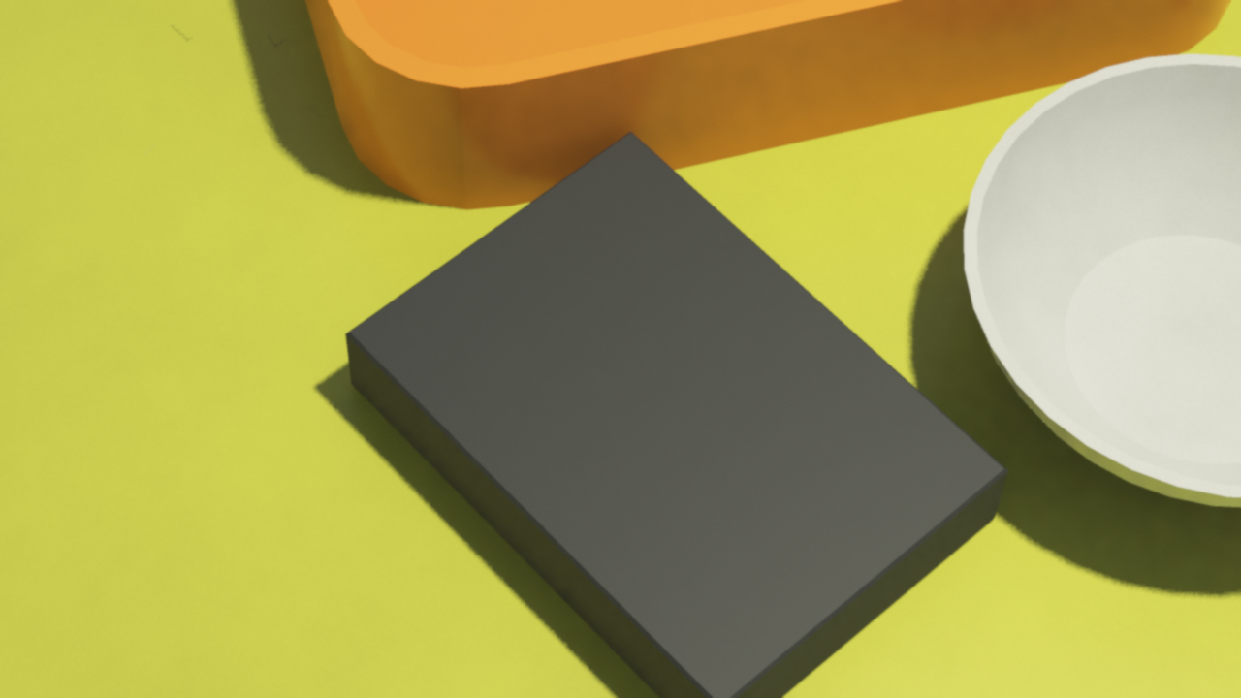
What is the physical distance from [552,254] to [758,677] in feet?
0.386

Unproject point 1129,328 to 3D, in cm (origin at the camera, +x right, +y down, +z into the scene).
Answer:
(12.3, -0.5, 63.5)

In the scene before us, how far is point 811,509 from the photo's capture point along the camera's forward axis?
0.584 metres

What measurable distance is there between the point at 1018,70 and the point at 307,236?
0.184m

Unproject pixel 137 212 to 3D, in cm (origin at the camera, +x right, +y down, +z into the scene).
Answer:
(-12.0, -3.4, 65.2)

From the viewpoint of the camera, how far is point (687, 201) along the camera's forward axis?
0.628 m

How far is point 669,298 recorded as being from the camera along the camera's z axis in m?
0.613

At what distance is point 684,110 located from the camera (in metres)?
0.642

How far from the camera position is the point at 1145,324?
636mm

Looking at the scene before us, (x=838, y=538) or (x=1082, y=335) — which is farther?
(x=1082, y=335)

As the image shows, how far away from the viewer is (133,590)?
0.596 m

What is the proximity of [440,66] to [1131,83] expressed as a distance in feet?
0.546

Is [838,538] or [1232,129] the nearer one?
[838,538]

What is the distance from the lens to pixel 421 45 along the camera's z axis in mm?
678

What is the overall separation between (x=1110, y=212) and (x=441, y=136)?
16.5 cm

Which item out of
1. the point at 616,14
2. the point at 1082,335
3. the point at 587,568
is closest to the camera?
the point at 587,568

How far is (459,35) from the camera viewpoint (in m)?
0.680

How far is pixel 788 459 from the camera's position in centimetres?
59.1

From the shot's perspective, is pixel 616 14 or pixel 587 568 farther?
pixel 616 14

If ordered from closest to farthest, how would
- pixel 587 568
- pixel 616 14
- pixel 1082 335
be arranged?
pixel 587 568 < pixel 1082 335 < pixel 616 14

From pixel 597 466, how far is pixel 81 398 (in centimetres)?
12.8

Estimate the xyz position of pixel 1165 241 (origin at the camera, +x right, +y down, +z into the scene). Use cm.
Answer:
(13.4, -2.6, 64.9)

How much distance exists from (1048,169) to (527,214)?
126mm
